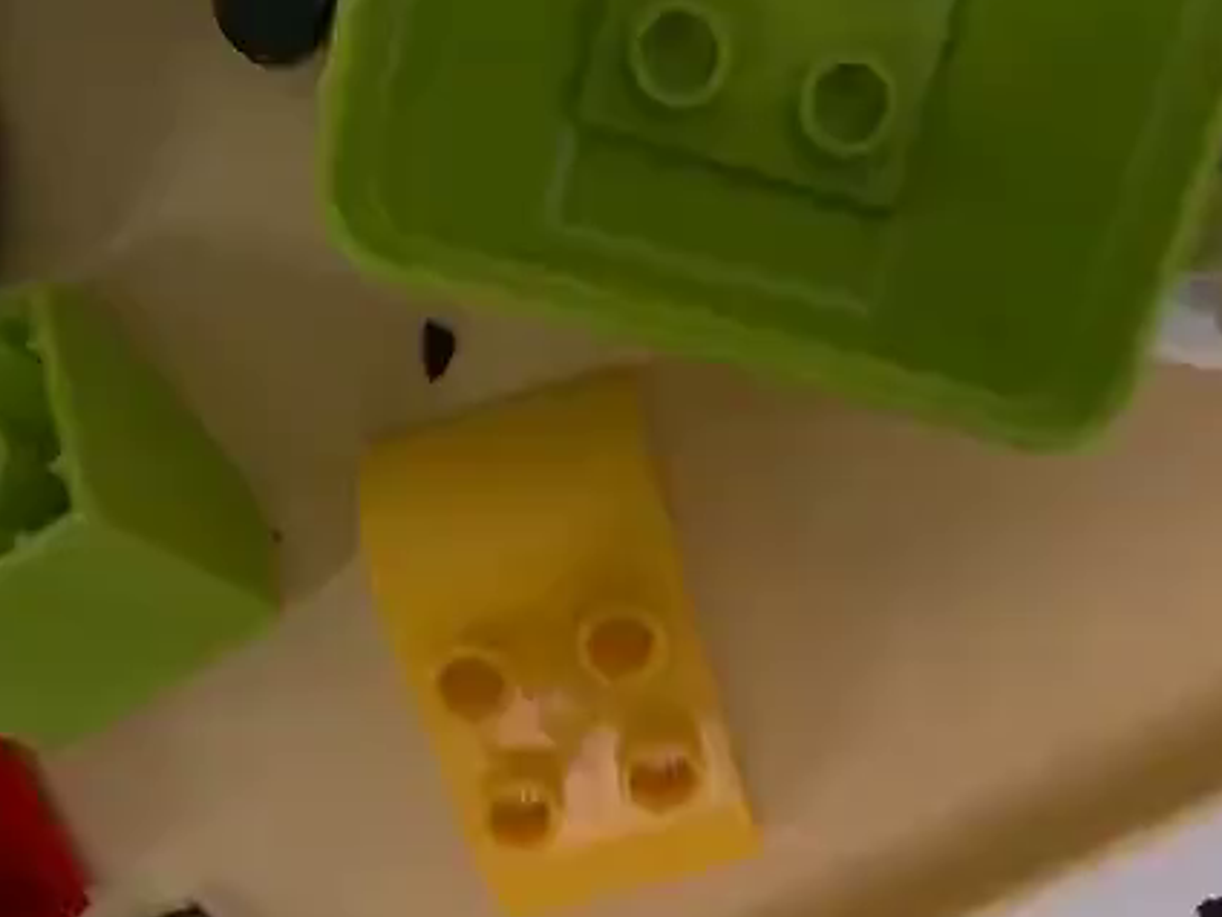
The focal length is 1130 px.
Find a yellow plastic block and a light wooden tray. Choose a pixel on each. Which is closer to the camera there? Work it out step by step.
Yellow plastic block: pixel (566, 650), depth: about 12.2 cm
Light wooden tray: pixel (1004, 638), depth: about 14.7 cm
Depths: 12.2 < 14.7
Closer to the camera: yellow plastic block
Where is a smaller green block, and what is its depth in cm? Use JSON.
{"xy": [93, 506], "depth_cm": 10.1}
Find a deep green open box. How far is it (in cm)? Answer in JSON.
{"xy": [828, 116], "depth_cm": 10.5}
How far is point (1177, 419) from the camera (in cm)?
14.1
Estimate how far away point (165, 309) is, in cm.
12.7
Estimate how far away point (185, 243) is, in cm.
12.5
